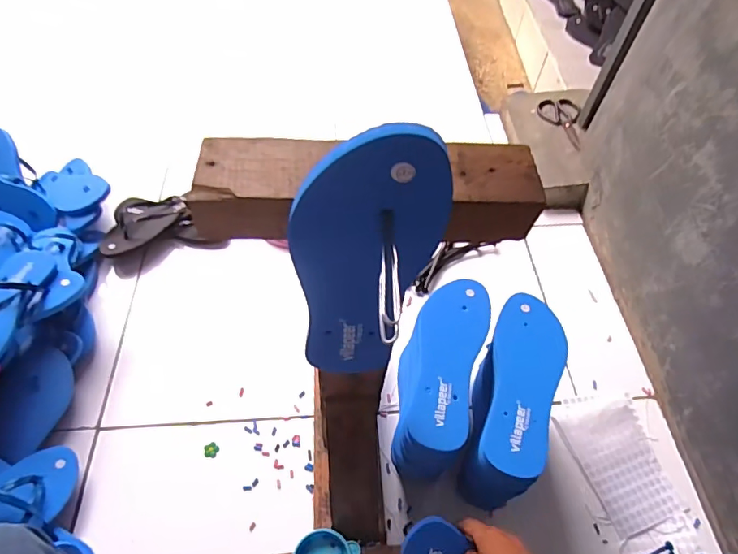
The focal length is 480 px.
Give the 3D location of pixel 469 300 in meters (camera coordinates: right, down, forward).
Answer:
(0.138, 0.032, 0.654)

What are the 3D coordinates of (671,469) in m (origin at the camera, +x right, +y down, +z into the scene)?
(0.470, 0.300, 0.741)

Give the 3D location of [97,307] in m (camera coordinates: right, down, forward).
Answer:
(-0.525, 0.059, 0.922)

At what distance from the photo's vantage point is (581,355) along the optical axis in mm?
851

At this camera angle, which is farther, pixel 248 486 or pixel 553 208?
pixel 553 208

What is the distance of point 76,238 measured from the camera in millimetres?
895

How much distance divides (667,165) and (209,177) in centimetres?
77.2

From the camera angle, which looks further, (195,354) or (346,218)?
(195,354)

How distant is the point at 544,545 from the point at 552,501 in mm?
61

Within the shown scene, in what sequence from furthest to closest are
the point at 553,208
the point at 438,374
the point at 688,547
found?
the point at 553,208 → the point at 688,547 → the point at 438,374

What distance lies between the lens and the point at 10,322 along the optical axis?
692 millimetres

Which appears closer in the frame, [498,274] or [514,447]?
[514,447]

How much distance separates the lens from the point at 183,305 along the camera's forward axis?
89.6 cm

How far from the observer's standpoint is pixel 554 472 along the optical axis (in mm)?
727

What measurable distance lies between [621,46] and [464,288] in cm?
61.8

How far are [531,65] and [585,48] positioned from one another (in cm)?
17.9

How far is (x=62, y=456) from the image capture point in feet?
2.25

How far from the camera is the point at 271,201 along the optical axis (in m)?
0.28

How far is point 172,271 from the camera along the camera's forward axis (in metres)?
0.92

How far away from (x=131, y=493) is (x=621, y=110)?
105.7 centimetres

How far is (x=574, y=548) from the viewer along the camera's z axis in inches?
26.67

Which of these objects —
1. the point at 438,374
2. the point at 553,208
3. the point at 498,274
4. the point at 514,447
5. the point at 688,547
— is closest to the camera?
the point at 514,447

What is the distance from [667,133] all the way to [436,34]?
908 mm
